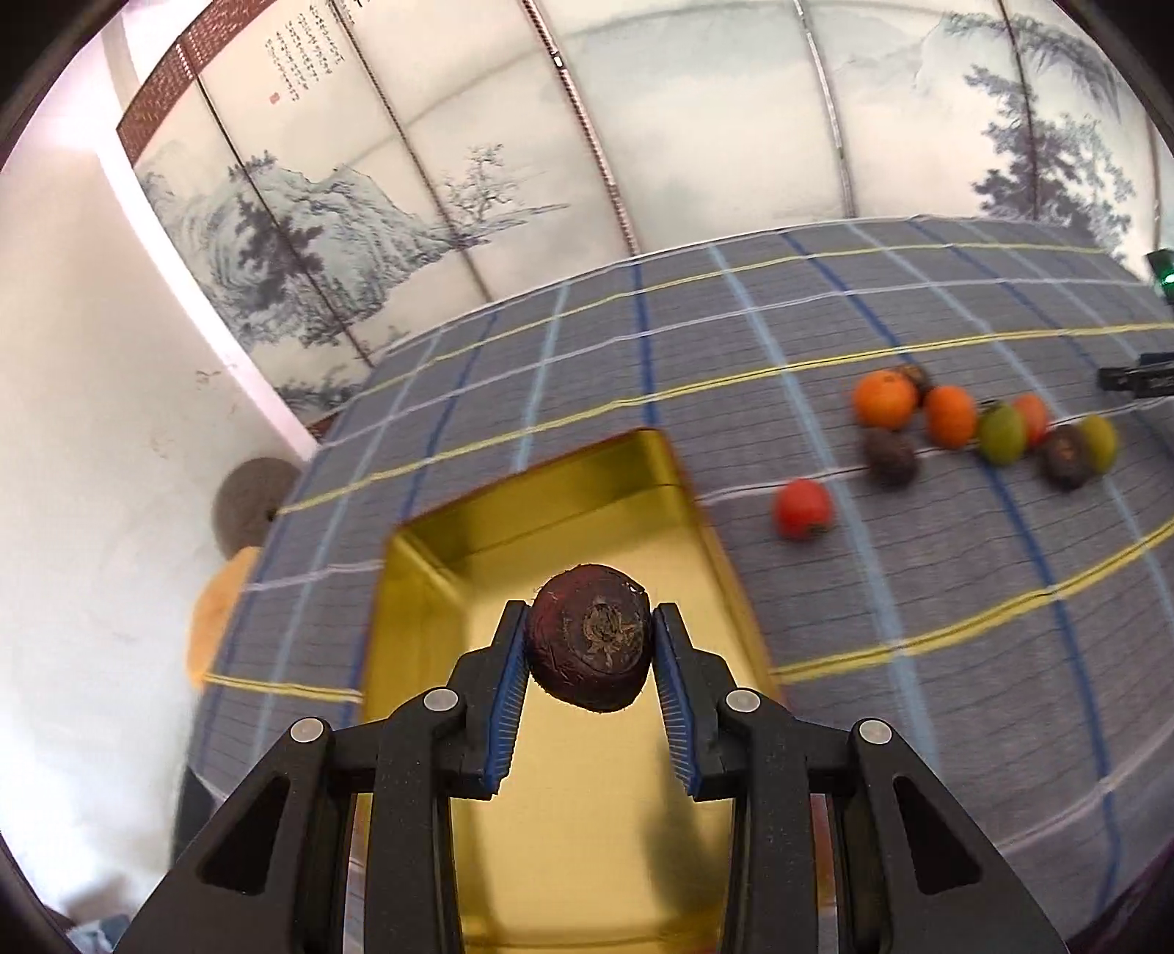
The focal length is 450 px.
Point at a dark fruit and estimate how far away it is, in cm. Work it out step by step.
Position in the image: (588, 624)
Opposite edges: (526, 619), (651, 652)
Span in the image = sqrt((651 - 526)^2 + (652 - 619)^2) = 129 px
True span: about 3.0 cm
Distance from the camera = focal length * true span / span in the image = 450 * 3.0 / 129 = 10.5 cm
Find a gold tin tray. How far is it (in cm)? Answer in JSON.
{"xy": [593, 849], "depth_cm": 15.1}
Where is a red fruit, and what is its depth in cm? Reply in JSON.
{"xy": [805, 501], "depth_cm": 20.4}
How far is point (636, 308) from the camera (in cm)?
45.7
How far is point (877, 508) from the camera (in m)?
0.210
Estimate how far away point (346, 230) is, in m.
0.994
